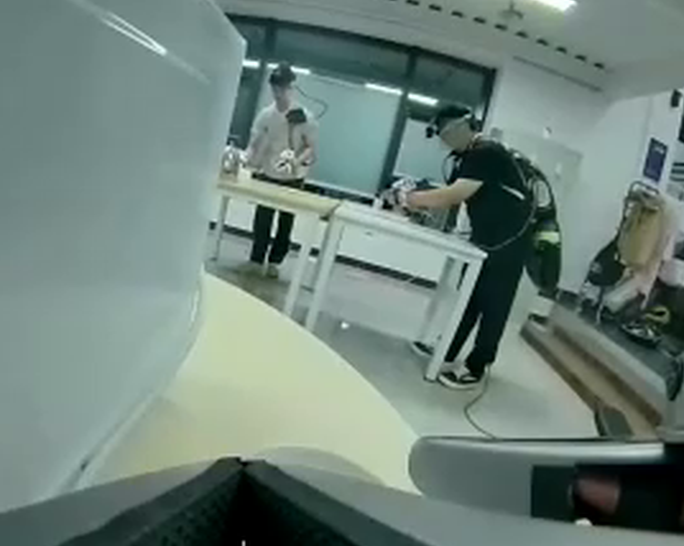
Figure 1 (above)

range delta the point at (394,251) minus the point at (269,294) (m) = 1.79
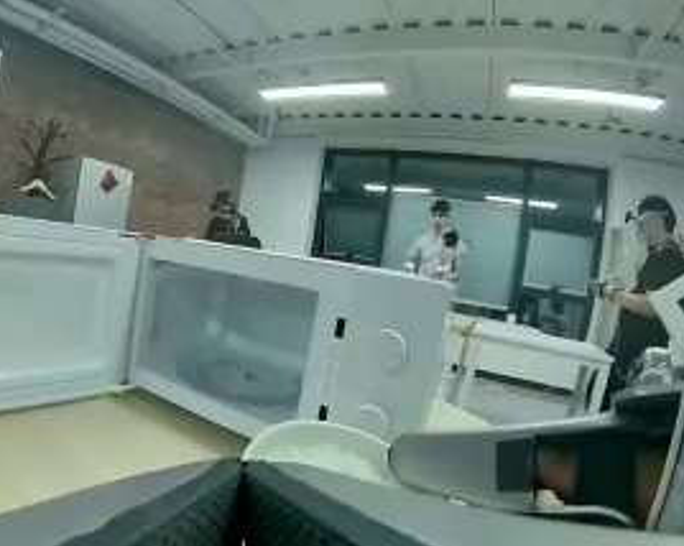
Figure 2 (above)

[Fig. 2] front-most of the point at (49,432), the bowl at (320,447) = bowl at (320,447)
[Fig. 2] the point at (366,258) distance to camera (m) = 5.22
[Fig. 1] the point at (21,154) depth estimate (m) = 0.08
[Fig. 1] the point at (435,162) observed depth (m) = 4.52
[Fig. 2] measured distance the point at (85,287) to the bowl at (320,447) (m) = 0.42
